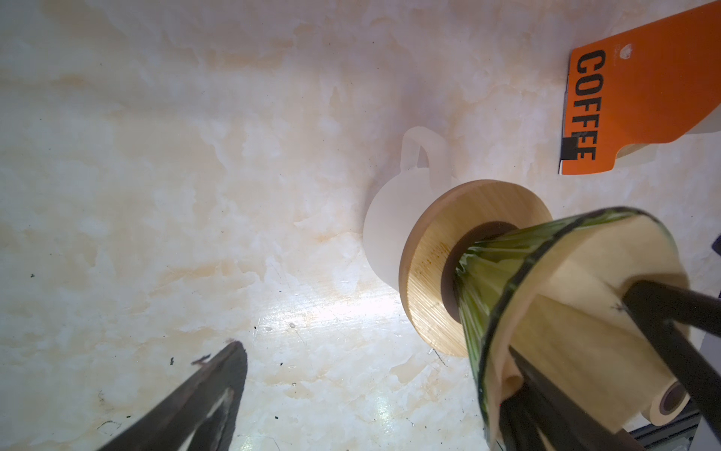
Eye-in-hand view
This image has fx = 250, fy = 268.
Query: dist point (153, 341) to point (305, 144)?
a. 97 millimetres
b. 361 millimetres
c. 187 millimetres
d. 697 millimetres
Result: c.
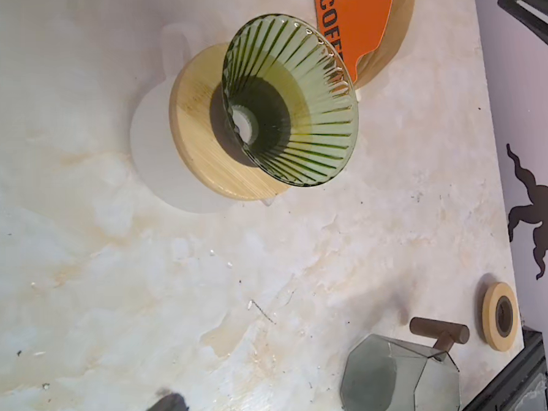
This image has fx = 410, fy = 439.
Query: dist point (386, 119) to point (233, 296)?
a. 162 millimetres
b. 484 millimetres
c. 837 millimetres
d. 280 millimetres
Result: d.
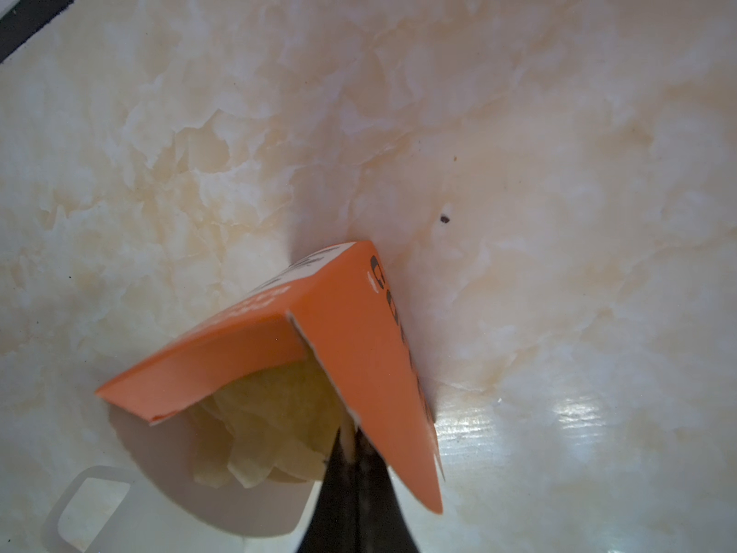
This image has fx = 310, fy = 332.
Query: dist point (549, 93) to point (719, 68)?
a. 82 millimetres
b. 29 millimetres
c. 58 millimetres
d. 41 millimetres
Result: c.
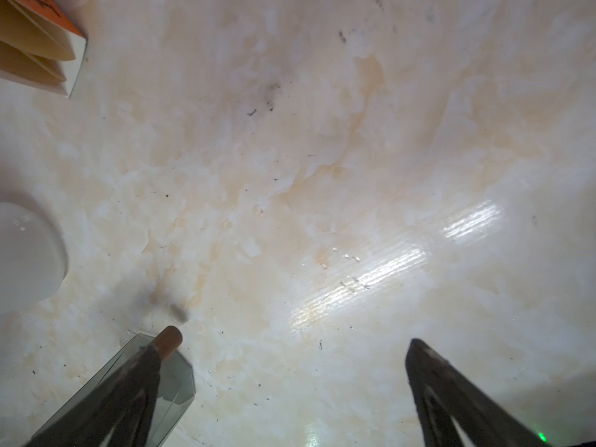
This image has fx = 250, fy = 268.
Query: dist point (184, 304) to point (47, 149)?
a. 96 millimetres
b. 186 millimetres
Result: b.
